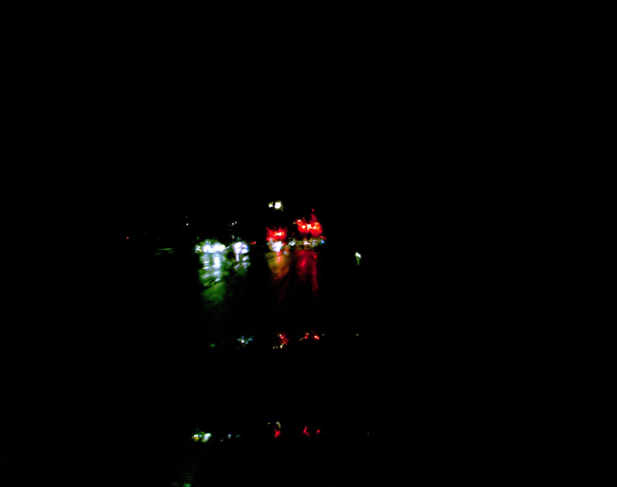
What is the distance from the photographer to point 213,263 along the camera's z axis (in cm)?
1693

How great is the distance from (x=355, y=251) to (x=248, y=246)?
59.5ft

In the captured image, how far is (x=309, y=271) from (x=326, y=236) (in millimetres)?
56919

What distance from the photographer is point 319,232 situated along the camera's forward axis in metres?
69.4

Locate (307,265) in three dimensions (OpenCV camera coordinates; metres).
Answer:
(-0.35, 1.60, 16.41)

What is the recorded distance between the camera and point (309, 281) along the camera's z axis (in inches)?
368

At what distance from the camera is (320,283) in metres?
8.86

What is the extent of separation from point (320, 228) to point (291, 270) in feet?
185

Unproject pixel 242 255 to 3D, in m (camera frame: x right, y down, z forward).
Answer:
(-8.75, 1.60, 28.67)

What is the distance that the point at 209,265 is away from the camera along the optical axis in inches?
633

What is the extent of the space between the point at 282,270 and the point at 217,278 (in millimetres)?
3724

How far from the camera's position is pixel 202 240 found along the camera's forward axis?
51.4 m

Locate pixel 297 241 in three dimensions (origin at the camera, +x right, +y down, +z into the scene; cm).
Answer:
(-509, -22, 7888)

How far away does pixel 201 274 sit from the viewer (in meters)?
11.4

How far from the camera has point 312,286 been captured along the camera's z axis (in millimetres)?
8391

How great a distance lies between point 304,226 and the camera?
69.0 m
